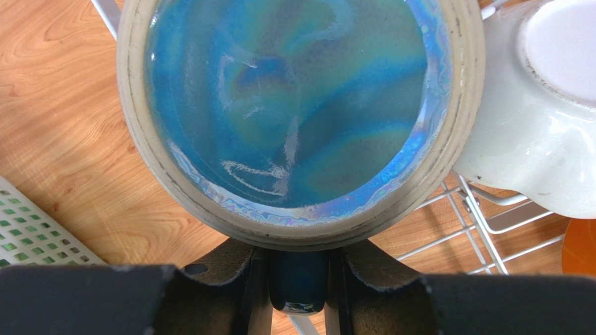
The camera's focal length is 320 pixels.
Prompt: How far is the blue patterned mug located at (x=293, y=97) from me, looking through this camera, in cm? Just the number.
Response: 9.2

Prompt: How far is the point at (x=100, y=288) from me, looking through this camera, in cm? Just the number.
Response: 3.3

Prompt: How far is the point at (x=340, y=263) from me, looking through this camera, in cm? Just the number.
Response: 8.6

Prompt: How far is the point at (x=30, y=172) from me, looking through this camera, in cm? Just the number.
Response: 28.2

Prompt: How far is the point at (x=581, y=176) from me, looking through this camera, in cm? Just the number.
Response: 11.0

